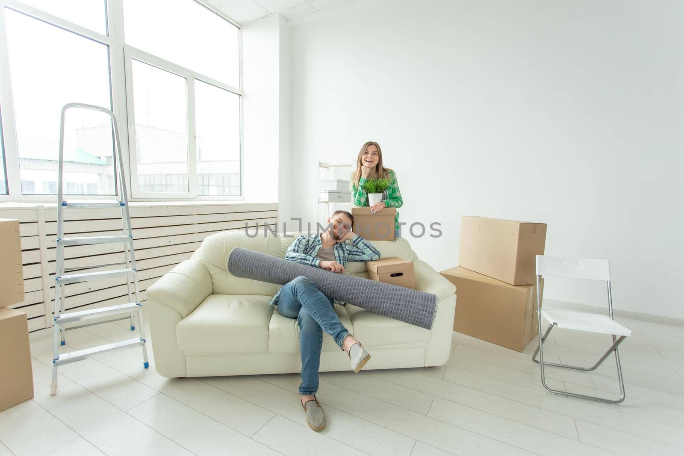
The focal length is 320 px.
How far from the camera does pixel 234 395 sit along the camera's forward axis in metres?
1.69

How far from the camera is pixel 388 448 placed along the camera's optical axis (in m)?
1.36

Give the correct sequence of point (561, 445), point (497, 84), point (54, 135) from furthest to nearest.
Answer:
1. point (497, 84)
2. point (54, 135)
3. point (561, 445)

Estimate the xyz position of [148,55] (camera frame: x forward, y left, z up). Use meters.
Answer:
(3.25, 1.98, 1.77)

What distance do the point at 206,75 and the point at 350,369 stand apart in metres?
3.88

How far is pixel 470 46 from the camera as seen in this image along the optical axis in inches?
126

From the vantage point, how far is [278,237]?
2311 mm

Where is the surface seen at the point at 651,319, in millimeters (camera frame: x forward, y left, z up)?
(2729, -2657, -782)

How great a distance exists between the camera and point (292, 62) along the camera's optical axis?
4289mm

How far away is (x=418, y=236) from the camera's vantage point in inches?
143

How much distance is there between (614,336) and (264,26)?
15.5 ft

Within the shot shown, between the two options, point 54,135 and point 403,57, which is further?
point 403,57

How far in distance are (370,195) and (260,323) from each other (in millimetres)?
1183

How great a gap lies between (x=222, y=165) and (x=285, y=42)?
71.3 inches

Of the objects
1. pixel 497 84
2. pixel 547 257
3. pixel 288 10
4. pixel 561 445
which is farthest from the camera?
pixel 288 10

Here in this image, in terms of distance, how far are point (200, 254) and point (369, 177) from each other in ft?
4.64

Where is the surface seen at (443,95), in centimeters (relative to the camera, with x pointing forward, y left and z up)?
(336, -108, 140)

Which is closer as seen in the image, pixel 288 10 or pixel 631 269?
pixel 631 269

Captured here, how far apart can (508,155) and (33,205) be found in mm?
3890

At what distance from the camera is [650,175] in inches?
104

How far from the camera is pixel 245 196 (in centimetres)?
458

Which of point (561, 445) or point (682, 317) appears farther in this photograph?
point (682, 317)

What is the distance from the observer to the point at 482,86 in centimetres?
318
